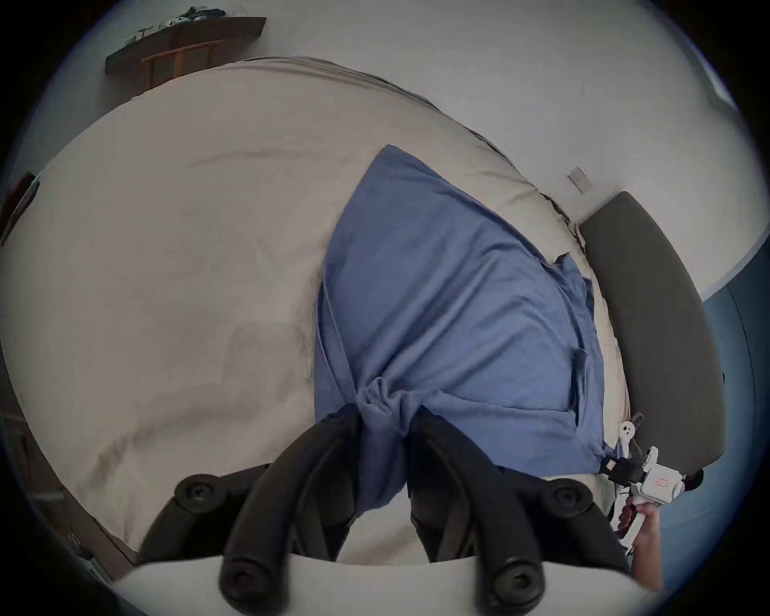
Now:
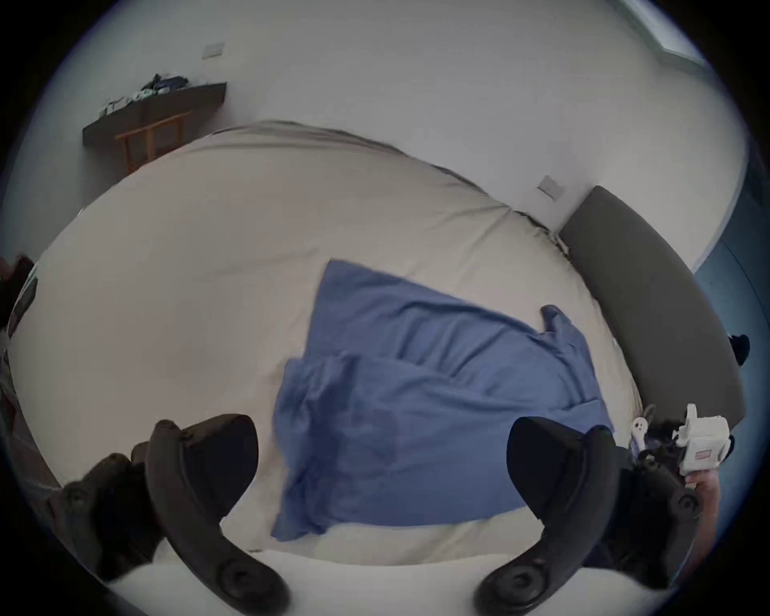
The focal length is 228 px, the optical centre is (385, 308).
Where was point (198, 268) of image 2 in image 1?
[222, 147]
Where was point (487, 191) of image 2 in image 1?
[517, 167]
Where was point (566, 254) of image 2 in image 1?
[582, 248]
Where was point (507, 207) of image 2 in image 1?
[534, 187]
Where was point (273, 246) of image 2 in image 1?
[307, 141]
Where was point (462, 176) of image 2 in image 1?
[495, 145]
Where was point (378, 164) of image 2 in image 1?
[415, 111]
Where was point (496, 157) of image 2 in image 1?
[532, 134]
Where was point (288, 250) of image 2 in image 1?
[322, 148]
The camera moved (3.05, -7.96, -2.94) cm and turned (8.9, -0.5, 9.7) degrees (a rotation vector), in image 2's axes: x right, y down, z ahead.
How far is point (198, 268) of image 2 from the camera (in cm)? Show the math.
Match in image 1: (222, 147)
Lens distortion: too large to triangulate
Estimated depth ≈ 25.2 cm
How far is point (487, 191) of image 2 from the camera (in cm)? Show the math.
Match in image 1: (517, 167)
Lens distortion: too large to triangulate
Estimated depth ≈ 111.4 cm
